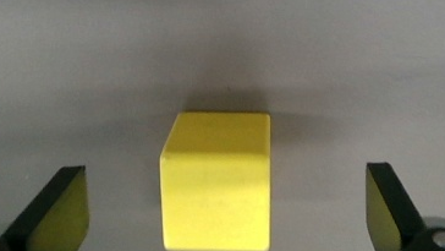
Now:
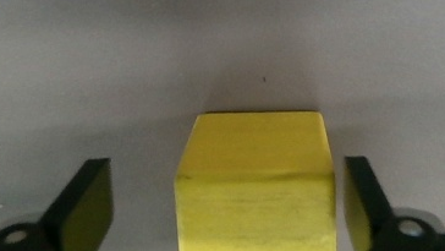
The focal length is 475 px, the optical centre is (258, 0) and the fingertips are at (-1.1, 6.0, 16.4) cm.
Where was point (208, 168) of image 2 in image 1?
[186, 152]
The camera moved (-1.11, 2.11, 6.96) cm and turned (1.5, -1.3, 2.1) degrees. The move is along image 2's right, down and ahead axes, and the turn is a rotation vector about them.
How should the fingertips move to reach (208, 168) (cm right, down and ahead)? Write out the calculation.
Match in image 1: (186, 152)
Lens distortion: small
Corrected for the turn = (186, 152) rotated by (-1.5, 1.3, -2.1) degrees = (202, 168)
Shift in x = 202 - 208 = -6 px, too small to triangulate
Estimated depth ≈ 14.4 cm
Right of the camera = (x - centre x) · depth / focal length = (208 - 258) · 14.4 / 475 = -1.5 cm
Down from the camera = (y - centre y) · depth / focal length = (168 - 0) · 14.4 / 475 = 5.1 cm
Offset = (right, down, depth) - fingertips = (-1.5, 5.1, 14.4) - (-1.1, 6.0, 16.4) = (-0.4, -0.9, -2.0) cm
Between the fingers? maybe
